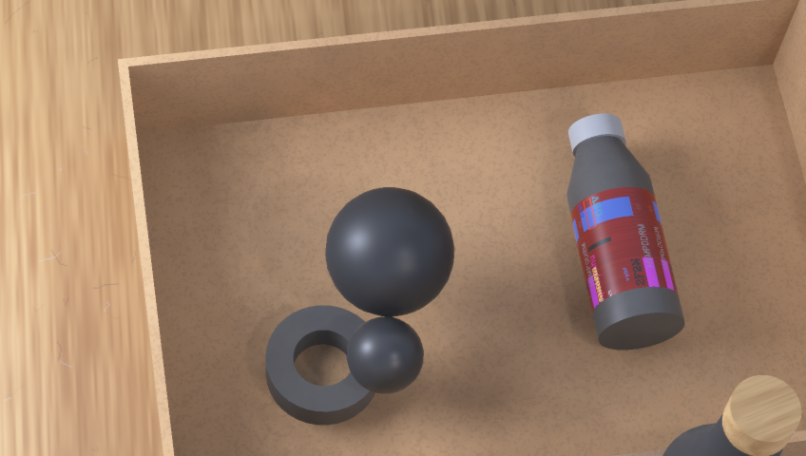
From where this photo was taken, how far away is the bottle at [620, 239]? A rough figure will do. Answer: About 112 centimetres.
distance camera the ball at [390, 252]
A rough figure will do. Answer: About 106 centimetres.
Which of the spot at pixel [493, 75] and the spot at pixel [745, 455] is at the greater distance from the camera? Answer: The spot at pixel [493, 75].
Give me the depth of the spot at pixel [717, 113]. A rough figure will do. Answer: About 121 centimetres.
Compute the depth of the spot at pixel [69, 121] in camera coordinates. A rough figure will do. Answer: About 118 centimetres.
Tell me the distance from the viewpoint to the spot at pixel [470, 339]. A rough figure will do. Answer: About 114 centimetres.
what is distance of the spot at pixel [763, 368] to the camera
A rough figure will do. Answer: About 114 centimetres.
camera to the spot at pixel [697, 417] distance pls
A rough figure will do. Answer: About 112 centimetres.
